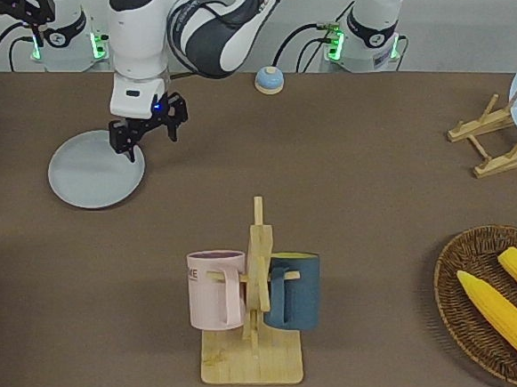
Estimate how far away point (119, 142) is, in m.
0.956
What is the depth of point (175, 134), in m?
1.049
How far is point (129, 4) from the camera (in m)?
0.756
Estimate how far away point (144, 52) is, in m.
0.803
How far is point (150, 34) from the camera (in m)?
0.787
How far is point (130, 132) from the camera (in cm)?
98.1
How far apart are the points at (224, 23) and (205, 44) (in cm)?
4.0
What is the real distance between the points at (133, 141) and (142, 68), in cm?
17.5
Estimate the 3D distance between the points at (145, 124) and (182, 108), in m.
0.083
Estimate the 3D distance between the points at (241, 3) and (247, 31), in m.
0.041
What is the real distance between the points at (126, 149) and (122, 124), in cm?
5.7
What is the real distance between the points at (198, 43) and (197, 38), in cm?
0.8
